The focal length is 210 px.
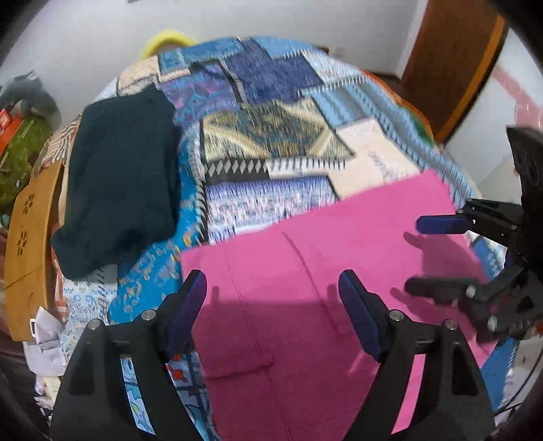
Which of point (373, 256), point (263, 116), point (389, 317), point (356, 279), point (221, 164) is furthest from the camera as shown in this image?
point (263, 116)

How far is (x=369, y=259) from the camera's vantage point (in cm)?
17.5

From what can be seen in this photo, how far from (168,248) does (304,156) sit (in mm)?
215

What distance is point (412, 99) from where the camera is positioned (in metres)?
1.426

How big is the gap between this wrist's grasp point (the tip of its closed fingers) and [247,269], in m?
0.039

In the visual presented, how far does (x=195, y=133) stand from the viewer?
0.279 metres

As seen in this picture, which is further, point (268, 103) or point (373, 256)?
point (268, 103)

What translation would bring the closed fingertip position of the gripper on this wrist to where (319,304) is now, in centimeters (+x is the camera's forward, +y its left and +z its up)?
(1.4, -3.5, -2.9)

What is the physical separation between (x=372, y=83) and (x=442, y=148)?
1.106 meters

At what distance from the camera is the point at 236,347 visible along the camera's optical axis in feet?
0.387

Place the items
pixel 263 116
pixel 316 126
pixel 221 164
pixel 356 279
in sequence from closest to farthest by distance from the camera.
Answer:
pixel 356 279, pixel 221 164, pixel 263 116, pixel 316 126

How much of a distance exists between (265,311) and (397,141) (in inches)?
14.44

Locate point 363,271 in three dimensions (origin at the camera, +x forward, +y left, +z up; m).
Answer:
(0.168, -0.081, -0.046)

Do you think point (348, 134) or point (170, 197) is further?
point (348, 134)

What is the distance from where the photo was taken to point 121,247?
0.643 feet

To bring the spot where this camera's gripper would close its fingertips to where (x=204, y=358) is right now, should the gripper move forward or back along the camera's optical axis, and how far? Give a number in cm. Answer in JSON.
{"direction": "back", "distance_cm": 1.9}

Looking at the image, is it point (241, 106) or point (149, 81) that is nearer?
point (241, 106)

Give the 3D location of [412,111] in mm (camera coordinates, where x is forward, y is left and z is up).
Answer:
(342, -312, 241)

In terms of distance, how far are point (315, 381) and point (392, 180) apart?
27.9 centimetres

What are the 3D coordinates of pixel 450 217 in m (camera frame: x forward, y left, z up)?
(0.134, -0.157, 0.002)

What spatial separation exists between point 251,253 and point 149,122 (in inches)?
9.70

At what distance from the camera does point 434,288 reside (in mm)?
96

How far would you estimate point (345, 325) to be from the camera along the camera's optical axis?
0.130 meters

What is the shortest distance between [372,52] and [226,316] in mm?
2198

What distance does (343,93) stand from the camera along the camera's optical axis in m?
0.380

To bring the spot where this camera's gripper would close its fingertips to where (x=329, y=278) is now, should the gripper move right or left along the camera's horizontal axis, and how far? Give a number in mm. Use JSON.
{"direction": "right", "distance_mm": 47}

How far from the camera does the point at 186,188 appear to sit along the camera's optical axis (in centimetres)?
24.3
